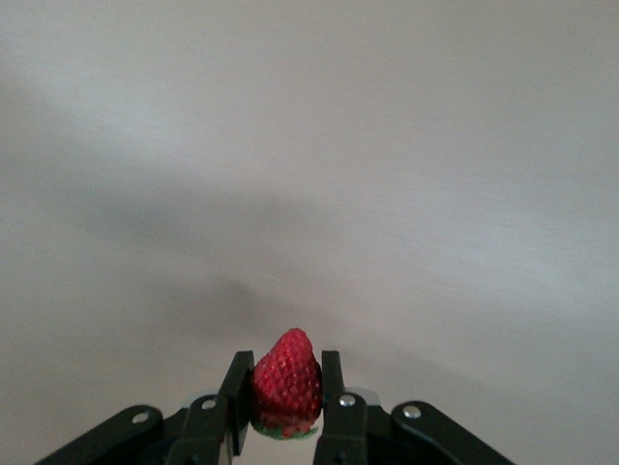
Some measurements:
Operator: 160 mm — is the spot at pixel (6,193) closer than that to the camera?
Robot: nope
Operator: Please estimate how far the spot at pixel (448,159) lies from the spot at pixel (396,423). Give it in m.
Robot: 0.16 m
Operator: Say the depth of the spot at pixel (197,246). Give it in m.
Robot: 0.23 m
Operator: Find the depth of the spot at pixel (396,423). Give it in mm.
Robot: 106 mm
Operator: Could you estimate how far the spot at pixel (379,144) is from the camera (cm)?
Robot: 22 cm
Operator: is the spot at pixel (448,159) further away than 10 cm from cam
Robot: yep
